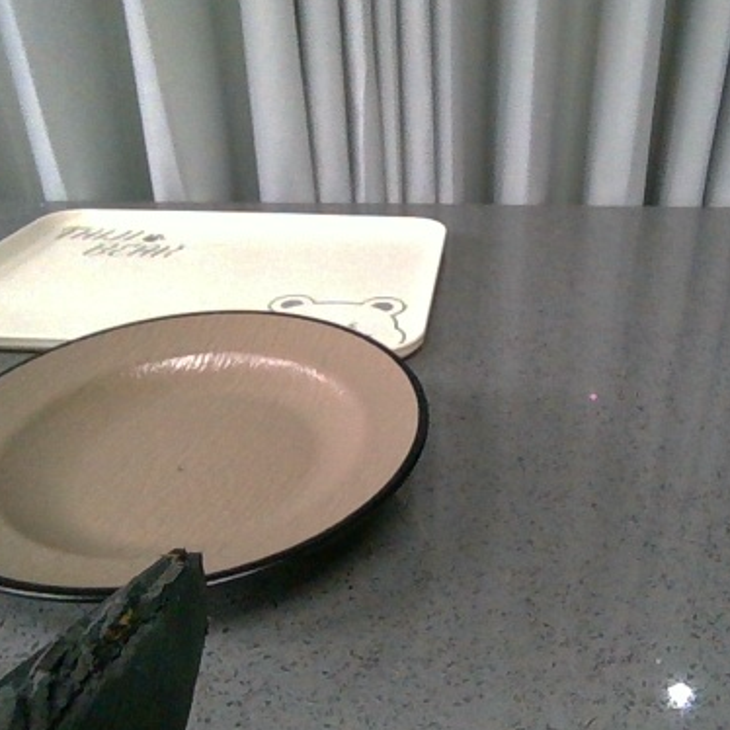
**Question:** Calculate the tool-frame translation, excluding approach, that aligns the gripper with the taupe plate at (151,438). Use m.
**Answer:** left by 0.155 meters, down by 0.142 meters

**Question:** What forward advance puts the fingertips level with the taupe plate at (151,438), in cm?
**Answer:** about 25.1 centimeters

